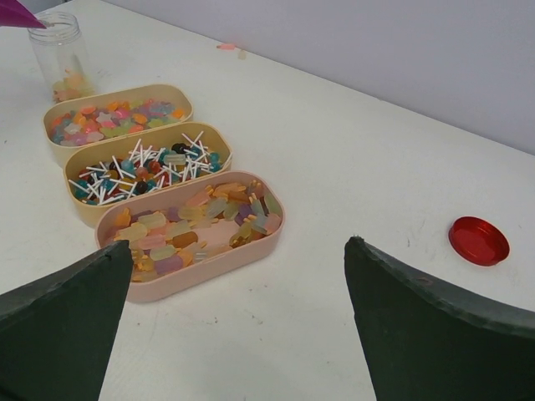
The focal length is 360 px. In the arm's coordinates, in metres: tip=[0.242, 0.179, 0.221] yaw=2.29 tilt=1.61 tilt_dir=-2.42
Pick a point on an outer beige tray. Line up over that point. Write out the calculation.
Outer beige tray: pixel (155, 290)
Going straight down, the gripper lands at: (222, 388)
Offset right in the picture ≈ -0.065 m
Offset up in the picture ≈ 0.076 m
Picture right, in the arm's axes = (cos(yaw), sin(yaw)) = (cos(2.29), sin(2.29)) = (-0.659, 0.752)
Picture up, in the arm's axes = (-sin(yaw), cos(yaw)) = (-0.752, -0.659)
Move = offset right × picture right + offset up × picture up = -0.065 × (-0.659, 0.752) + 0.076 × (-0.752, -0.659) = (-0.014, -0.099) m
Target = tip + move = (0.242, 0.179) + (-0.014, -0.099) = (0.228, 0.080) m
Distance to move = √((-0.014)² + (-0.099)²) = 0.100 m
Already lined up (within 0.02 m)? 0.100 ≥ 0.02, so no
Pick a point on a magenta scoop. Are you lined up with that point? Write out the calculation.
Magenta scoop: pixel (9, 16)
Going straight down, the gripper lands at: (222, 388)
Offset right in the picture ≈ -0.252 m
Offset up in the picture ≈ 0.332 m
Picture right, in the arm's axes = (cos(yaw), sin(yaw)) = (cos(2.29), sin(2.29)) = (-0.659, 0.752)
Picture up, in the arm's axes = (-sin(yaw), cos(yaw)) = (-0.752, -0.659)
Move = offset right × picture right + offset up × picture up = -0.252 × (-0.659, 0.752) + 0.332 × (-0.752, -0.659) = (-0.084, -0.408) m
Target = tip + move = (0.242, 0.179) + (-0.084, -0.408) = (0.158, -0.229) m
Distance to move = √((-0.084)² + (-0.408)²) = 0.417 m
Lined up (within 0.02 m)? 0.417 ≥ 0.02, so no
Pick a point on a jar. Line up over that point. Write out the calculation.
Jar: pixel (56, 41)
Going straight down, the gripper lands at: (222, 388)
Offset right in the picture ≈ -0.229 m
Offset up in the picture ≈ 0.375 m
Picture right, in the arm's axes = (cos(yaw), sin(yaw)) = (cos(2.29), sin(2.29)) = (-0.659, 0.752)
Picture up, in the arm's axes = (-sin(yaw), cos(yaw)) = (-0.752, -0.659)
Move = offset right × picture right + offset up × picture up = -0.229 × (-0.659, 0.752) + 0.375 × (-0.752, -0.659) = (-0.131, -0.419) m
Target = tip + move = (0.242, 0.179) + (-0.131, -0.419) = (0.111, -0.240) m
Distance to move = √((-0.131)² + (-0.419)²) = 0.439 m
Already lined up (within 0.02 m)? 0.439 ≥ 0.02, so no
